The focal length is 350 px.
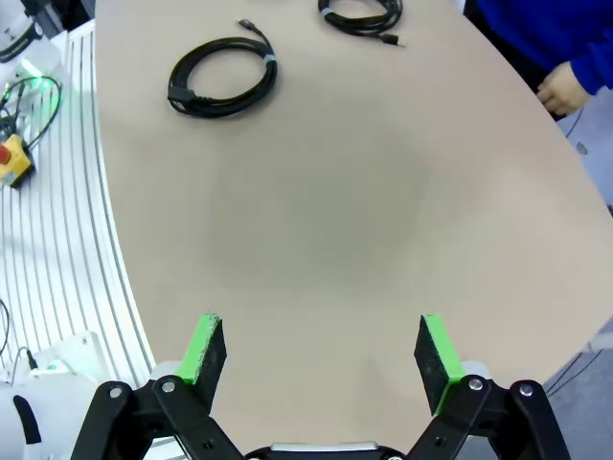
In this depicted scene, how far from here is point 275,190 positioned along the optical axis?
36.5 centimetres

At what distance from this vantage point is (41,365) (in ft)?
1.34

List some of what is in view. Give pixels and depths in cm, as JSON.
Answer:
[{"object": "smaller coil", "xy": [366, 21], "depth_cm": 42.0}, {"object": "larger coil", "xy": [222, 78], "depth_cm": 41.2}]

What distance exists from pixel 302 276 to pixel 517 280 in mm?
239

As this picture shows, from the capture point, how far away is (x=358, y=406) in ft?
0.99

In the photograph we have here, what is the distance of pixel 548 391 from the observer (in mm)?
1067

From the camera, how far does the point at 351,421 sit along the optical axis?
29.7cm

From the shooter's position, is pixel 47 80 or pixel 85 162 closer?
pixel 85 162

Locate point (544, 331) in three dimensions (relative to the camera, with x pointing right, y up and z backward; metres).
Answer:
(0.266, -0.103, -0.317)

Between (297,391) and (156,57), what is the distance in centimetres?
48.3

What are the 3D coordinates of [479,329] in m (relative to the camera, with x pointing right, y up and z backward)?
(0.177, -0.093, -0.321)

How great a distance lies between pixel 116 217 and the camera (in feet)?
1.17

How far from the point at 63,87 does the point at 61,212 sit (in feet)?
1.12

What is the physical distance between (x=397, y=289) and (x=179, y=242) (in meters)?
0.23

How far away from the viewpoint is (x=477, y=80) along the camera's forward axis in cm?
41.5

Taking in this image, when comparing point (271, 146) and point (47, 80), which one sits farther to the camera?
point (47, 80)

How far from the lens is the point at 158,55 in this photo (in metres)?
0.43

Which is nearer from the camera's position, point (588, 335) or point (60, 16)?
point (588, 335)
